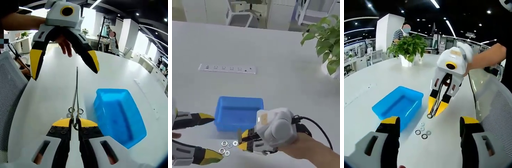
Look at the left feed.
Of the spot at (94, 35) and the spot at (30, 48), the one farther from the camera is the spot at (94, 35).
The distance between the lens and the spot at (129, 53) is three thousand one hundred seventeen millimetres.
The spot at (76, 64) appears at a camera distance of three hundred ninety millimetres.
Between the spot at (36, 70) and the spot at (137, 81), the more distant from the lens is the spot at (137, 81).
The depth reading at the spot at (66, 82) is two hundred seventy-one millimetres.
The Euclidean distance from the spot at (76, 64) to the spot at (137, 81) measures four hundred nine millimetres.
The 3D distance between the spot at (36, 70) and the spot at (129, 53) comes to four thousand two hundred eleven millimetres.
